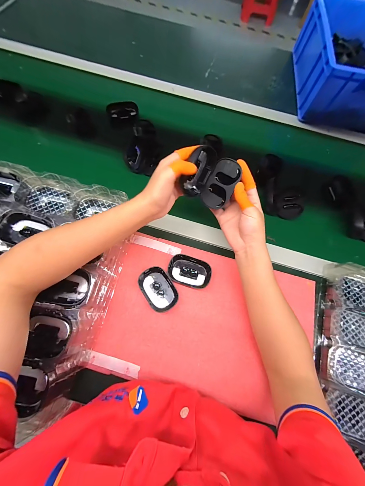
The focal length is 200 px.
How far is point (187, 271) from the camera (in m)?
0.406
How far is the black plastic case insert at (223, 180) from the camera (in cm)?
36.6
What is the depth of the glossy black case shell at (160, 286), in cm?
40.3
